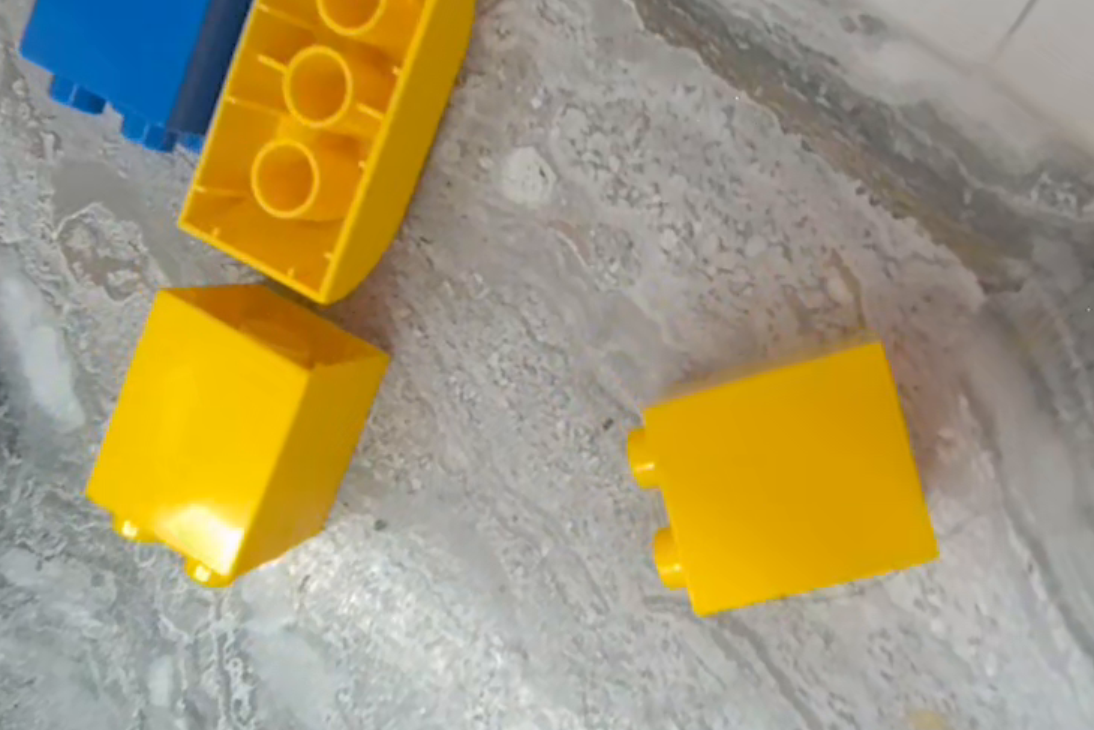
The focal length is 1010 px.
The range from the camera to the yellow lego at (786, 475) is 155 mm.
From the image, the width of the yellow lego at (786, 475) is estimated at 39 mm.
